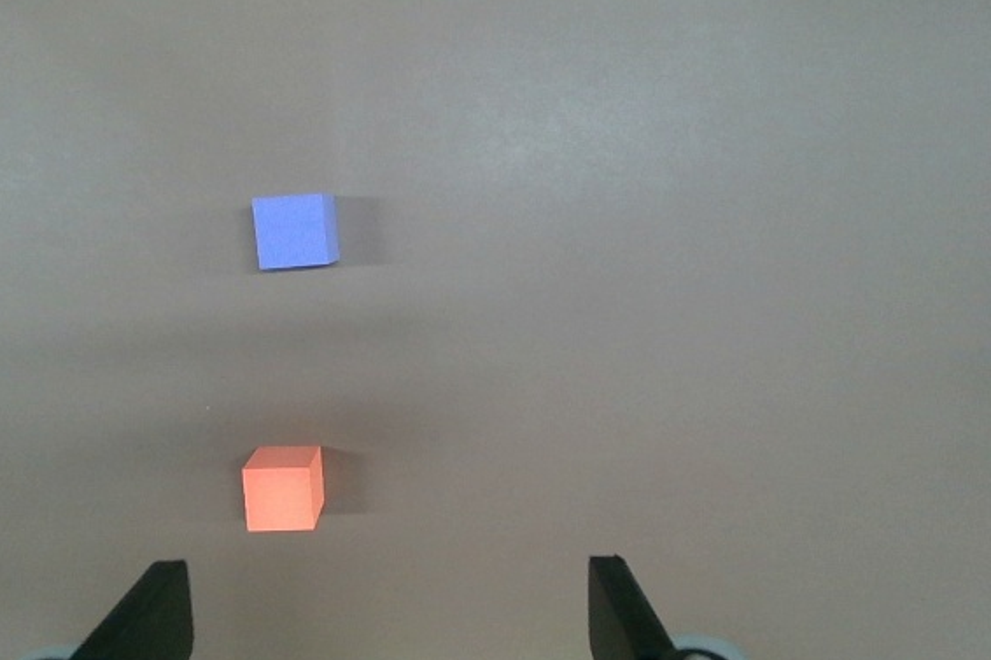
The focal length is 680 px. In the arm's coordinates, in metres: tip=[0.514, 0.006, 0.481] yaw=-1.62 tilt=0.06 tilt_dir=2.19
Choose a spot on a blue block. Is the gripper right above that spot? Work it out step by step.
Blue block: at (296, 224)
Spot straight below the gripper: (441, 309)
Offset right in the image ≈ -0.119 m
Offset up in the image ≈ 0.080 m
Image right, in the arm's axes = (cos(yaw), sin(yaw)) = (cos(-1.62), sin(-1.62)) = (-0.049, -0.999)
Image up, in the arm's axes = (-sin(yaw), cos(yaw)) = (0.999, -0.049)
Move = offset right × image right + offset up × image up = -0.119 × (-0.049, -0.999) + 0.080 × (0.999, -0.049) = (0.086, 0.115) m
Target = tip + move = (0.514, 0.006) + (0.086, 0.115) = (0.600, 0.121) m
Length of the move = √(0.086² + 0.115²) = 0.144 m
Lined up (within 0.02 m)? 0.144 ≥ 0.02, so no
